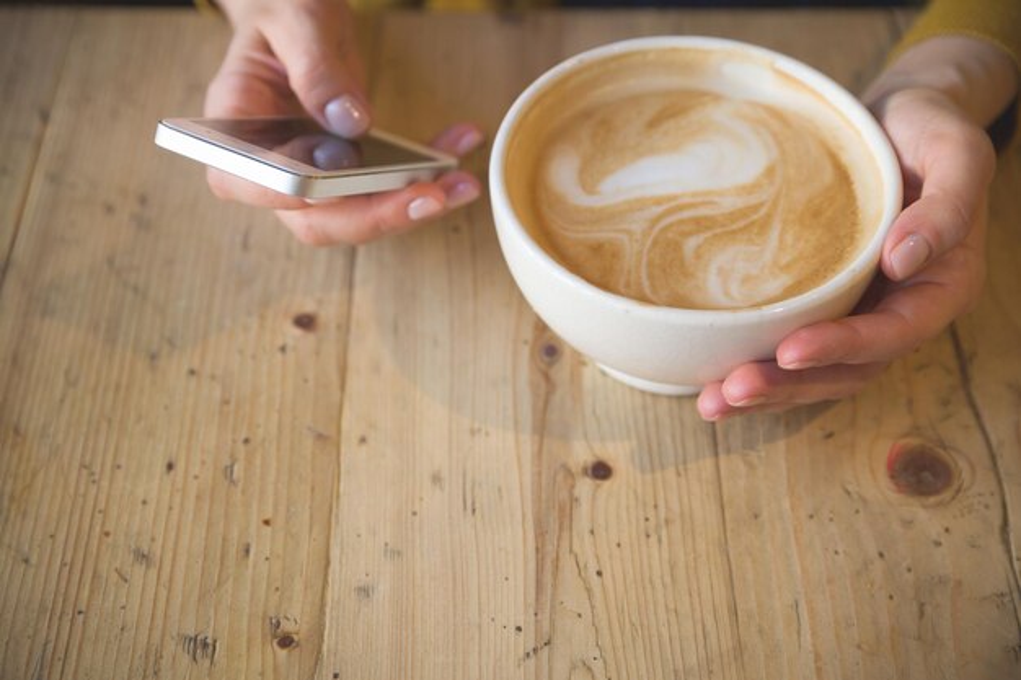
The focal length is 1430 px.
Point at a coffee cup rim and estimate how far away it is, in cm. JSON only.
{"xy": [777, 62], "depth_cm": 54.5}
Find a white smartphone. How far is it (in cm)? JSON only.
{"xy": [300, 154], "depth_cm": 52.8}
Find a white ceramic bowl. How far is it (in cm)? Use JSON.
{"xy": [679, 330], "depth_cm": 47.0}
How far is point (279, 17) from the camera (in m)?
0.585
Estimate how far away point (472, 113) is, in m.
0.640
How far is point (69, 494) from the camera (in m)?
0.529
